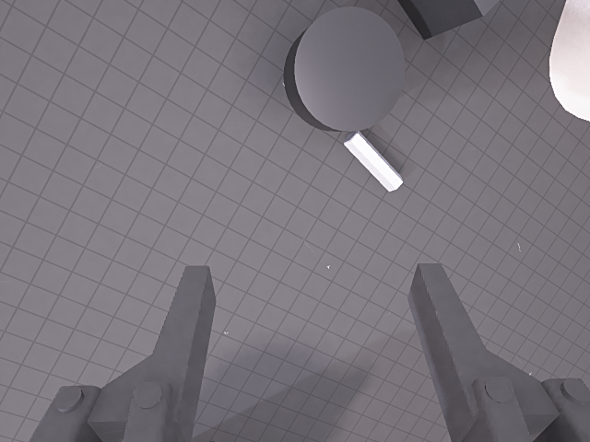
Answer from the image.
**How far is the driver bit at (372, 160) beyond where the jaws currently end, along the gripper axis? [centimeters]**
8.8 cm

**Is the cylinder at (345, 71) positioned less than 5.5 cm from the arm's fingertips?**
no

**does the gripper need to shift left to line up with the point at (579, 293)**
no

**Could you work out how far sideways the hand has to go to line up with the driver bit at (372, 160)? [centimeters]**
right: 3.4 cm

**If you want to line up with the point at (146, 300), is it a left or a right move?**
left

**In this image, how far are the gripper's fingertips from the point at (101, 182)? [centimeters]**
11.1 cm

